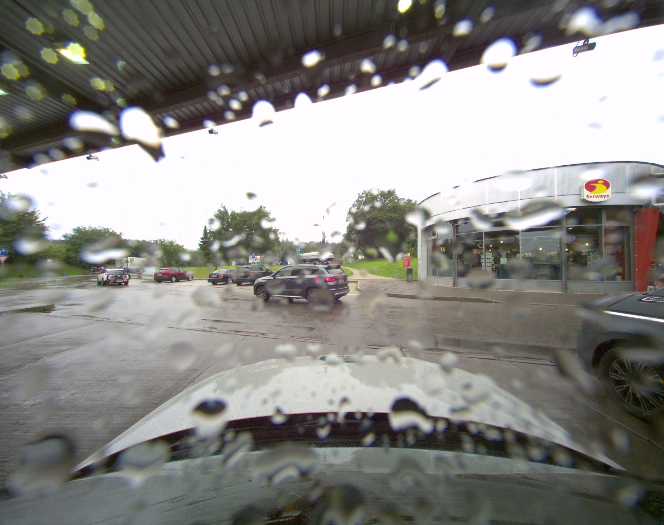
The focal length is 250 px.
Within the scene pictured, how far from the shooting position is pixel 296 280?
9.63 meters

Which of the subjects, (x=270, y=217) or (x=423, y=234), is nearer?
(x=423, y=234)

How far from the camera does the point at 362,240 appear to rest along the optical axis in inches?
1994

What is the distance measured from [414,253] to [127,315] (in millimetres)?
36973

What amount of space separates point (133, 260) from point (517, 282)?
8324cm

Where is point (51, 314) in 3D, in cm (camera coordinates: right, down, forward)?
(-897, 167, 783)

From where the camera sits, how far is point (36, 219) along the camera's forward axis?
43056 mm

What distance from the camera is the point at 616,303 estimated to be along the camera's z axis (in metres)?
2.60

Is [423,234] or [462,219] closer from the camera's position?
[462,219]

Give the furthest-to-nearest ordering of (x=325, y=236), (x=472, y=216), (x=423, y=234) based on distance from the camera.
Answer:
(x=325, y=236), (x=423, y=234), (x=472, y=216)

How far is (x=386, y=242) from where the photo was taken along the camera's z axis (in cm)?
4880

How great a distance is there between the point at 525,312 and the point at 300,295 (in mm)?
7433

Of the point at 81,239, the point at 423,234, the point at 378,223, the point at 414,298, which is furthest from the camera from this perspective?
the point at 81,239

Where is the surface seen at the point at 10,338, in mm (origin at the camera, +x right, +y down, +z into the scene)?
(-7064, 1650, 5386)

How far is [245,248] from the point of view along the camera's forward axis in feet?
206

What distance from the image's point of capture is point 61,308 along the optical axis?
9.23 meters

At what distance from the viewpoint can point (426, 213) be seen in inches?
621

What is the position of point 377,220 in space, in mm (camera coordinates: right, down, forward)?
(6803, -6575, 41211)

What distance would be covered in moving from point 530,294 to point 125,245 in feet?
306

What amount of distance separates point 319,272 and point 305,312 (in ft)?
6.61

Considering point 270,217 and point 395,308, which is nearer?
point 395,308

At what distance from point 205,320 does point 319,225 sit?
16626 mm

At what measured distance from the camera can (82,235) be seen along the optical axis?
53895mm
